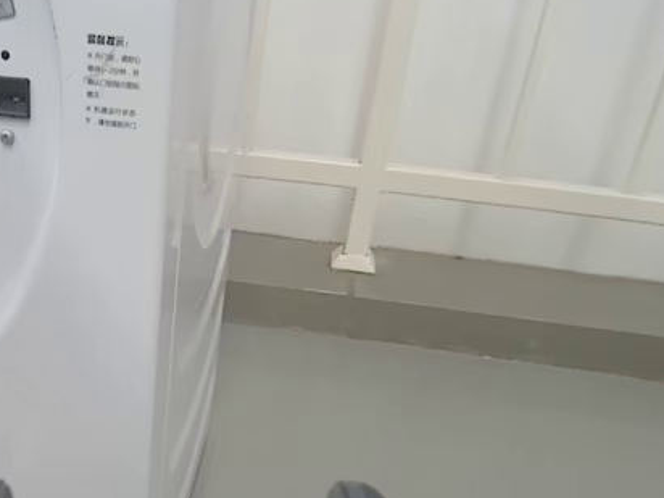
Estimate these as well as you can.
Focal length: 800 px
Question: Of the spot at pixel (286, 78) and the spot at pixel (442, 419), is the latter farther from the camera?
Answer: No

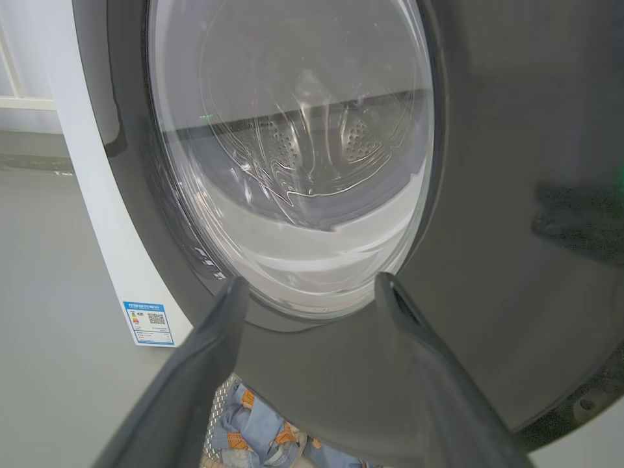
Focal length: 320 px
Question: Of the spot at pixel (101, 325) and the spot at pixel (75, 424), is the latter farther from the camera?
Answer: No

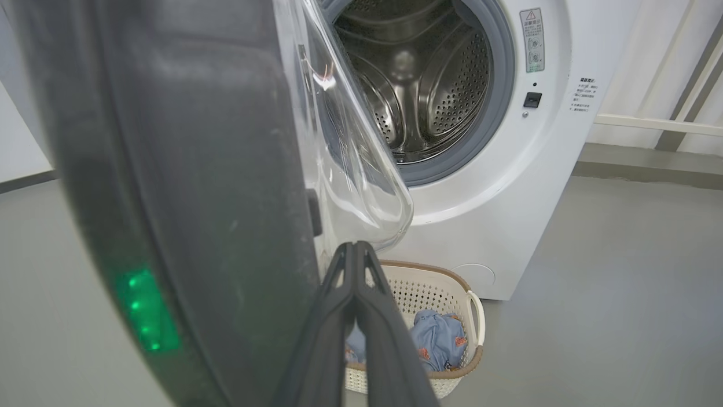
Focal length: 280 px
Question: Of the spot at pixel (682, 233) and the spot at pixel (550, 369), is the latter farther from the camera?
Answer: No

